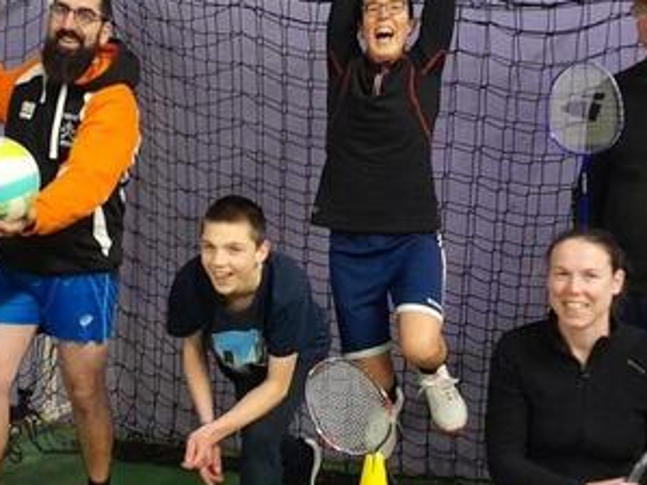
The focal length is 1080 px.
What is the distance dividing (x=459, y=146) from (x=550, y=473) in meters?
2.28

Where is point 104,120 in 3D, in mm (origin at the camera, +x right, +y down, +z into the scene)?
(-711, -398, 3487)

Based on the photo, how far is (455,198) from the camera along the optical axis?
4844 millimetres

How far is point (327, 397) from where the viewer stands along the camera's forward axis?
2.92m

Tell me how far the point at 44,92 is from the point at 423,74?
1.27 meters

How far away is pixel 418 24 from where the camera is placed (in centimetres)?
404

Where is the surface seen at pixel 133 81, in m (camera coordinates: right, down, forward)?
(-0.65, -0.55, 3.66)

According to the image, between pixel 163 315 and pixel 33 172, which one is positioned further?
pixel 163 315

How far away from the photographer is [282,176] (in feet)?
16.4

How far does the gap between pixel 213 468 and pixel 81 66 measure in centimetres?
141

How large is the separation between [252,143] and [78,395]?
1.72m

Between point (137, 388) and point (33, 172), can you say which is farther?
point (137, 388)

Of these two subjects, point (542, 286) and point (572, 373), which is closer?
point (572, 373)

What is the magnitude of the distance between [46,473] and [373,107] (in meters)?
2.27

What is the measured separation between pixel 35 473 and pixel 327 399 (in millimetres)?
2243

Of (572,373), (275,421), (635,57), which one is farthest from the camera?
(635,57)

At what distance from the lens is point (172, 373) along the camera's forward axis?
5.22 m

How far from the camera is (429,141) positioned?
3697 millimetres

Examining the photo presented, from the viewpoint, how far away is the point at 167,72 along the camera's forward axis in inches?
199

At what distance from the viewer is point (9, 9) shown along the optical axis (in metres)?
5.22

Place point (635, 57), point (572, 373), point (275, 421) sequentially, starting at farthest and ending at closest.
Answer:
point (635, 57), point (275, 421), point (572, 373)

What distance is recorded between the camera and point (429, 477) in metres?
4.83

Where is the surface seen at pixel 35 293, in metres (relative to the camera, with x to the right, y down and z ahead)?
(-0.98, 0.17, 3.61)
